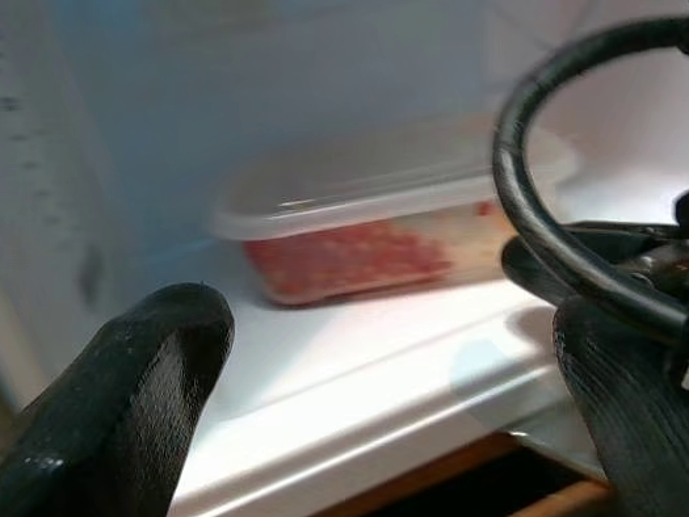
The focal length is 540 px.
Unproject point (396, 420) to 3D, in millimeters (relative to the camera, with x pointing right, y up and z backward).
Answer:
(20, -61, -199)

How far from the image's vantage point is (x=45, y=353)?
7.01 inches

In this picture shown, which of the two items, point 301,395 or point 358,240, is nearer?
point 301,395

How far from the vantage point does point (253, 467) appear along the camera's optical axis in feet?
0.603

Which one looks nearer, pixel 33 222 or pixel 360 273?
pixel 33 222

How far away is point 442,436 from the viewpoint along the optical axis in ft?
0.687

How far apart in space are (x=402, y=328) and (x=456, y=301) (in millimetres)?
30

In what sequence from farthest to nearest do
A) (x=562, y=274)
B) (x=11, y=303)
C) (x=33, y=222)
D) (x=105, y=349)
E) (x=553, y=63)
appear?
(x=33, y=222) > (x=11, y=303) > (x=553, y=63) > (x=562, y=274) > (x=105, y=349)

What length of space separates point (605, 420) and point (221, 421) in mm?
152

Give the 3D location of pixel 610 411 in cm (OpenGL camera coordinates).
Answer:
(3.9, -2.2, -7.6)

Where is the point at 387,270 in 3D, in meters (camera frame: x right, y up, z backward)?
(0.022, -0.006, -0.270)

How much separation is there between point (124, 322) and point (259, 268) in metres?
0.185

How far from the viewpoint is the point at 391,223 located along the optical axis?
25.8 cm

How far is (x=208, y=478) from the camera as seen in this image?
0.181 m

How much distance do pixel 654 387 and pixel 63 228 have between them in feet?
0.793

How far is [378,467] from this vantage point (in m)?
0.204

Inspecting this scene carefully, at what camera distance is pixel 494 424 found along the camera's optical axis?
21.4cm

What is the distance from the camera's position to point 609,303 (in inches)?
3.24

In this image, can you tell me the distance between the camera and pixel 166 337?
0.074m

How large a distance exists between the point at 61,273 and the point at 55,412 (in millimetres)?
181

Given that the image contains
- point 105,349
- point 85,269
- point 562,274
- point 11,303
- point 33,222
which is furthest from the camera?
point 85,269

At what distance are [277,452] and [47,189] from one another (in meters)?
0.150

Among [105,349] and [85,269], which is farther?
[85,269]
